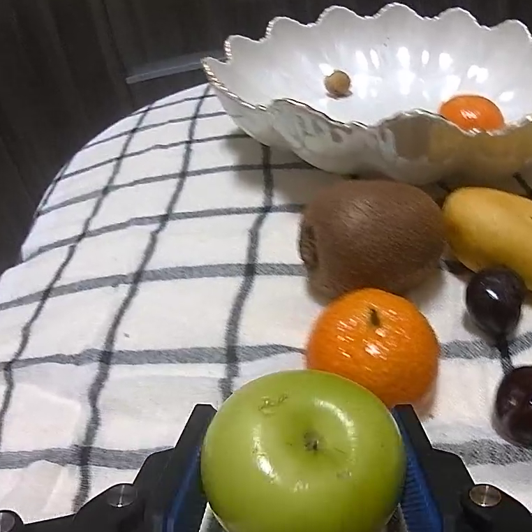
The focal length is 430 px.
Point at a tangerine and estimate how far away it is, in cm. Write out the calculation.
Location: (371, 336)
Edges: (320, 315), (436, 372)
Apparent span = √((436 − 320)² + (372 − 315)²) = 129 px
Actual span ≈ 4.4 cm
Depth = focal length × actual span / apparent span = 430 × 4.4 / 129 = 14.7 cm
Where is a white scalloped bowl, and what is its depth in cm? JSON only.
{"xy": [405, 62], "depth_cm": 36.0}
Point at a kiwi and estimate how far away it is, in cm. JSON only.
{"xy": [363, 232], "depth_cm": 16.2}
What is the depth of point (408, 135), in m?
0.183
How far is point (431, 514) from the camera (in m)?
0.071
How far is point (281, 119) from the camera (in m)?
0.205
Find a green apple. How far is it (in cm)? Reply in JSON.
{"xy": [301, 453], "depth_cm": 8.3}
